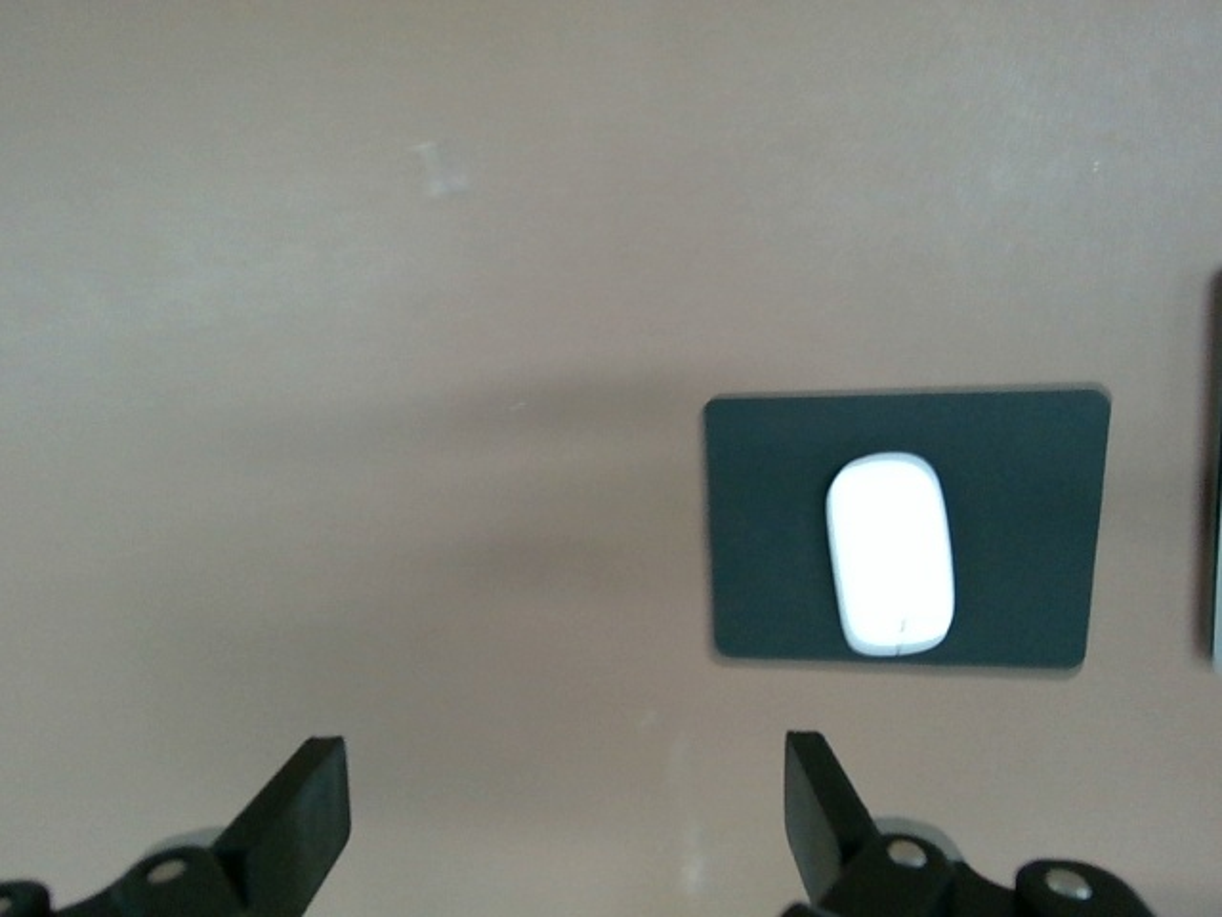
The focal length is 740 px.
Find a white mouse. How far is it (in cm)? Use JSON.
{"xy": [888, 533], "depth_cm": 38.9}
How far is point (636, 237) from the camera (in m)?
0.39
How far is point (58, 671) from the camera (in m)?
0.56
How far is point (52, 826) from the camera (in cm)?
60.3
